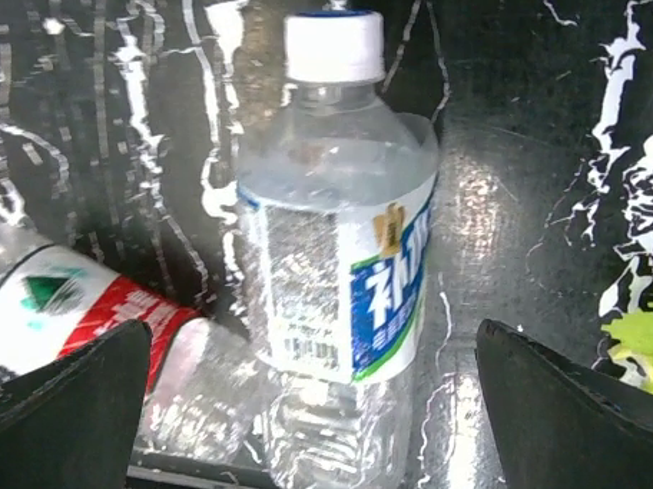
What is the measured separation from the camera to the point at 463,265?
0.802 feet

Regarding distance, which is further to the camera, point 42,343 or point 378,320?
point 42,343

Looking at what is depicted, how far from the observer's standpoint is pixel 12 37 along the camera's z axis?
24.8cm

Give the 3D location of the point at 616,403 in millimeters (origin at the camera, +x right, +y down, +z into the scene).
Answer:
(46, 25, 88)

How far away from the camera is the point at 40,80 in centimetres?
25.4

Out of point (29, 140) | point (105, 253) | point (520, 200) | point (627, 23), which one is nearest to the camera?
point (627, 23)

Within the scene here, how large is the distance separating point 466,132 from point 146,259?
16.9 centimetres

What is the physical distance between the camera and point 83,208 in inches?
11.06

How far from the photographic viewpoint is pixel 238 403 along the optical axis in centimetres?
24.9

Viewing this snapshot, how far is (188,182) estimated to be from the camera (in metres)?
0.26

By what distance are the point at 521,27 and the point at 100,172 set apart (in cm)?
19.5

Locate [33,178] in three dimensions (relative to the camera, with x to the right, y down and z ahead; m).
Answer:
(-0.147, -0.033, 0.280)

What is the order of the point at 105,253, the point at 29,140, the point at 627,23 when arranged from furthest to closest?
the point at 105,253
the point at 29,140
the point at 627,23

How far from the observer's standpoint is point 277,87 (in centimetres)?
22.9

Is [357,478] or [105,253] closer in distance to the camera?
[357,478]

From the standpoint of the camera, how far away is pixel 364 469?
0.748 ft

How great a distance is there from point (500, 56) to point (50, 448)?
0.19 m

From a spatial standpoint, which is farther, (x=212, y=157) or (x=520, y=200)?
(x=212, y=157)

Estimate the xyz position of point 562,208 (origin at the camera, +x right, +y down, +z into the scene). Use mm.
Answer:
(93, -14, 223)

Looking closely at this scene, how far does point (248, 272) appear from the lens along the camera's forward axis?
0.655 ft

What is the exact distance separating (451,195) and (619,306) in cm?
8.6

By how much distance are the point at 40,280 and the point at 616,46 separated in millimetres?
251

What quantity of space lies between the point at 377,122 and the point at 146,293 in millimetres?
150
